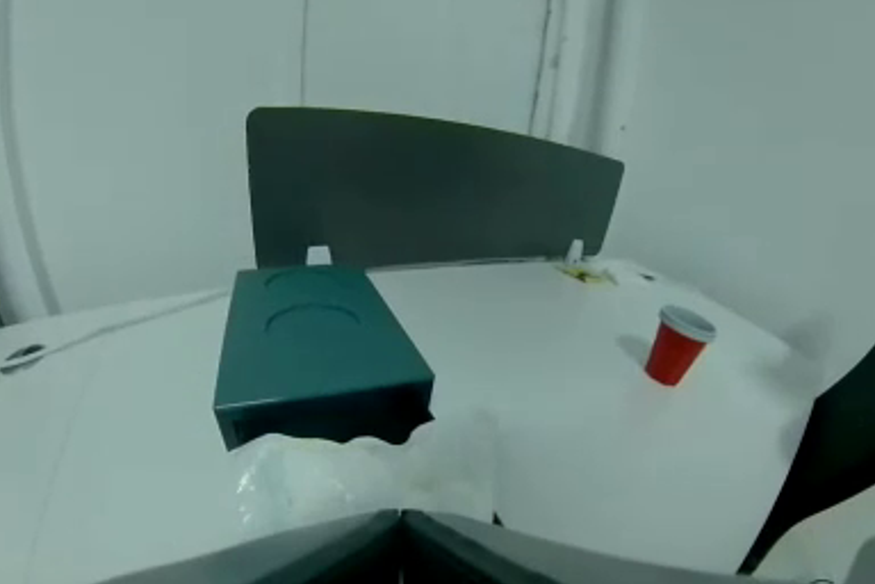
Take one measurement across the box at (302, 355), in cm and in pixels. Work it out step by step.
True span ≈ 15.0 cm
Endpoints: (222, 359), (417, 351)
Apparent span = √((417 − 222)² + (359 − 351)²) = 195 px
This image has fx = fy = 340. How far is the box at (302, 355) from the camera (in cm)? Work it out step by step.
Distance = focal length × true span ÷ apparent span = 340 × 15.0 ÷ 195 = 26.2 cm
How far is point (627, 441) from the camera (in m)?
0.293
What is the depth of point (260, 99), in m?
0.449
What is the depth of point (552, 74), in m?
0.594
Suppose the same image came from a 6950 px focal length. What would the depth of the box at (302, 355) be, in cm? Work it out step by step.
Distance = focal length × true span ÷ apparent span = 6950 × 15.0 ÷ 195 = 534.6 cm
